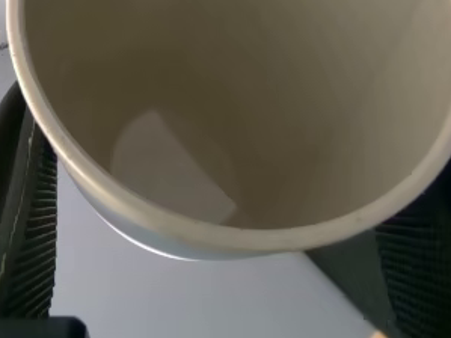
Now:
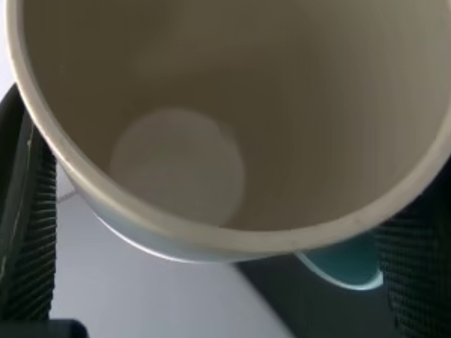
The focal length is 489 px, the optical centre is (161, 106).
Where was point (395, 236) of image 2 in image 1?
on the gripper
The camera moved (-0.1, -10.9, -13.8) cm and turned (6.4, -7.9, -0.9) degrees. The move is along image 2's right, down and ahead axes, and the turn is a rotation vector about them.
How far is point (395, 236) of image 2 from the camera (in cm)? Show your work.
Same point in image 1: it moves with the camera, so can't triangulate
Depth by eye ≈ 9.3 cm
